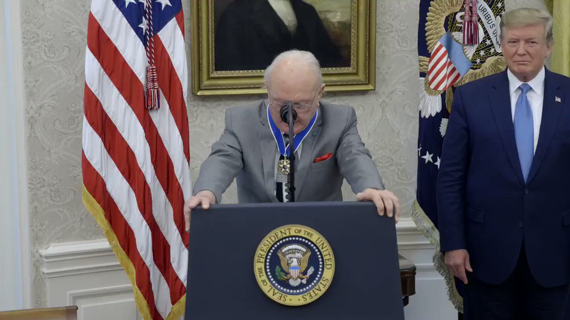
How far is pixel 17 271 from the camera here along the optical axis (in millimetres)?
3859

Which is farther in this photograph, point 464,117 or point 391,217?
point 464,117

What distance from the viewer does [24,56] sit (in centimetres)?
363

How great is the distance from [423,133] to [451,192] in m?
0.92

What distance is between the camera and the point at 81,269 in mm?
3904

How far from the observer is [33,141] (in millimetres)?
3701

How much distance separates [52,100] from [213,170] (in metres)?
1.92

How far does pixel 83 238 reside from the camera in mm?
3930

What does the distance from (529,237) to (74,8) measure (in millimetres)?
2716

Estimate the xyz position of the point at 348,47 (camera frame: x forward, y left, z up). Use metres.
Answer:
(4.23, -0.41, 0.73)

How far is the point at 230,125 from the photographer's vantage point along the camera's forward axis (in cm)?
249

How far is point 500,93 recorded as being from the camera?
2.94 metres

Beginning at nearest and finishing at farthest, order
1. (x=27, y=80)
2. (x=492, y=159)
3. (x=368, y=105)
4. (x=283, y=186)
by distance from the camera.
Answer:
(x=283, y=186), (x=492, y=159), (x=27, y=80), (x=368, y=105)

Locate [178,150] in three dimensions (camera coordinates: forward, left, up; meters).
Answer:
(3.50, 0.57, 0.05)

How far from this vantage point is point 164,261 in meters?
3.58

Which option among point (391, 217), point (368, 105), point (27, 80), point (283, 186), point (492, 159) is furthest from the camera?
point (368, 105)

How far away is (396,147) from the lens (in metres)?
4.41

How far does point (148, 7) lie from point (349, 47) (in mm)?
1405

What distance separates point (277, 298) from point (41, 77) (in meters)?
2.55

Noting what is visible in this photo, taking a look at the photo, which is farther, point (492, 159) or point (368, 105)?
point (368, 105)

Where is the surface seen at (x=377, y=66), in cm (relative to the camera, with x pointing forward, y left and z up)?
(434, -62, 62)

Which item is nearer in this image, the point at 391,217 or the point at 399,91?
the point at 391,217

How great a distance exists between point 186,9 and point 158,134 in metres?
0.94
